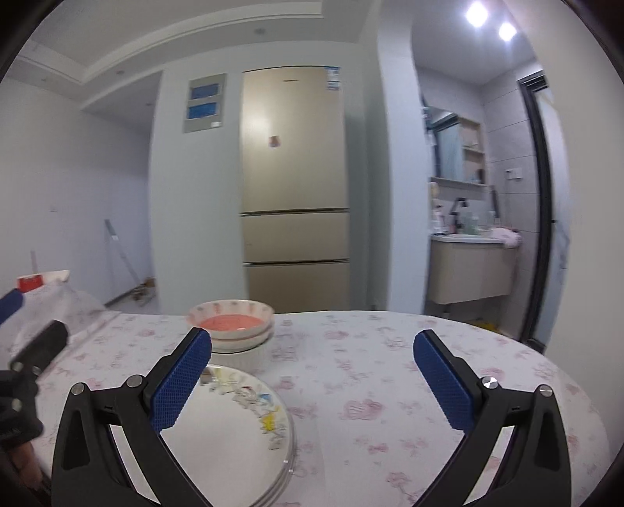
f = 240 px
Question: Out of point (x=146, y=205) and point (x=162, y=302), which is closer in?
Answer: Point (x=162, y=302)

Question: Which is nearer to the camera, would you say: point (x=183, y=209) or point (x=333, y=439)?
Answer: Point (x=333, y=439)

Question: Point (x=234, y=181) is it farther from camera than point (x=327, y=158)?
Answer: Yes

